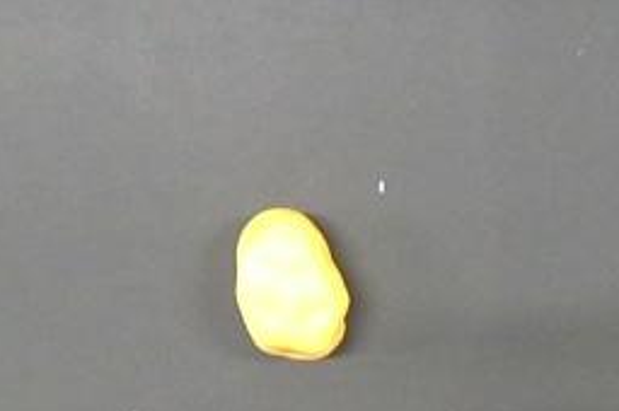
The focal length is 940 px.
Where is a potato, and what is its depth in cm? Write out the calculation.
Location: (291, 286)
Edges: (293, 209), (293, 359)
Size in pixels = 359 - 209 = 150 px
True size: about 9.2 cm
Distance = focal length * true size / size in pixels = 940 * 9.2 / 150 = 57.7 cm
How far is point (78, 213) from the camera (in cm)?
59.5
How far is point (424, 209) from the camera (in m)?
0.59
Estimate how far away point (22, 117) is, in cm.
58.2
